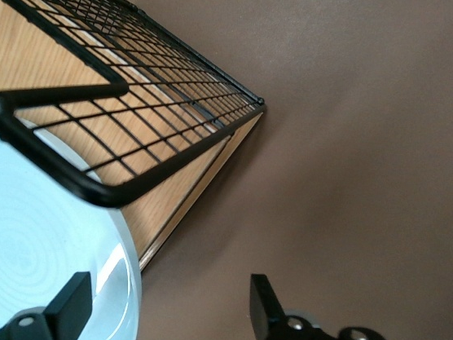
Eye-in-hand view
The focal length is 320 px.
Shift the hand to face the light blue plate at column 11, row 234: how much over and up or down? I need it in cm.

10.1 centimetres to the left, 1.7 centimetres up

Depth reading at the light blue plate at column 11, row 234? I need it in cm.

~19.3 centimetres

